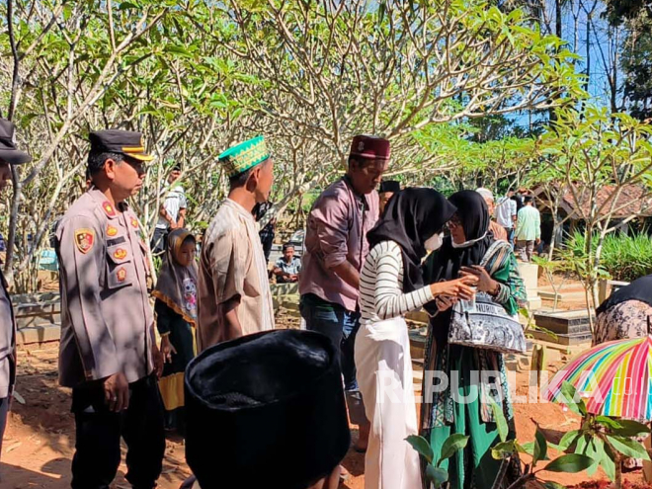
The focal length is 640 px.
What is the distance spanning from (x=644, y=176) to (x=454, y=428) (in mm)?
3187

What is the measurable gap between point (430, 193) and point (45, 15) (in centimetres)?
556

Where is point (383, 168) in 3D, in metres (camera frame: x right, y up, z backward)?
(0.33, 0.44, -3.65)

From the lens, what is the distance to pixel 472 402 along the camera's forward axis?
3.04 metres

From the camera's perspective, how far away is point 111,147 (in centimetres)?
288

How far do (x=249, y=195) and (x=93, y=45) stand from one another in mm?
3082

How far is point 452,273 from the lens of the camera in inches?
122

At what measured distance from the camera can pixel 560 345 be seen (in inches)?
295

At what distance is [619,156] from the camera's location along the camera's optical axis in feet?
17.5

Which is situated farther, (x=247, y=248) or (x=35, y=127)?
(x=35, y=127)

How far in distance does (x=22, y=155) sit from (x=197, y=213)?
5231mm

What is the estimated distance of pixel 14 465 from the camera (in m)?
3.86

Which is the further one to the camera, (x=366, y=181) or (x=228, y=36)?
(x=228, y=36)

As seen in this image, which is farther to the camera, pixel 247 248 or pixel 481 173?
pixel 481 173

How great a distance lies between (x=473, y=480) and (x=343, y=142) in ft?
13.7

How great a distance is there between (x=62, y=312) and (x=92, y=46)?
2.97m

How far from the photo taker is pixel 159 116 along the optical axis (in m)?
5.46

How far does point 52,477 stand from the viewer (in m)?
3.73

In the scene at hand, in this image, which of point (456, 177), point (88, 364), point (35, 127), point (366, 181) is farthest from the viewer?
point (456, 177)

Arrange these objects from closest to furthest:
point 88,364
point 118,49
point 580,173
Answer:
point 88,364 → point 118,49 → point 580,173

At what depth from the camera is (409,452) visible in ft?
9.62

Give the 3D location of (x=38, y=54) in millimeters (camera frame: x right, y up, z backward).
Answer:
(-2149, 1415, -4756)

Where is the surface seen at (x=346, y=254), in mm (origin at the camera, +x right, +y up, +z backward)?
(117, -58, -3694)
